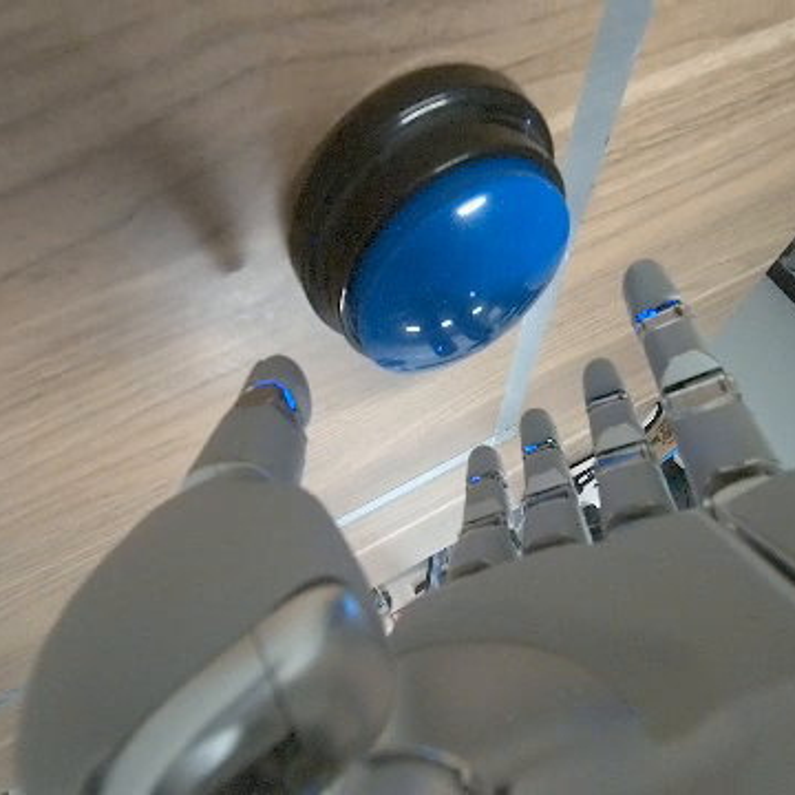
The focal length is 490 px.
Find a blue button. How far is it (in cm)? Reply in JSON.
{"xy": [436, 213], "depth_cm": 12.3}
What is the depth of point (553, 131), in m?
0.160
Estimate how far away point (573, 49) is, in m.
0.139
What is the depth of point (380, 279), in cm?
13.2
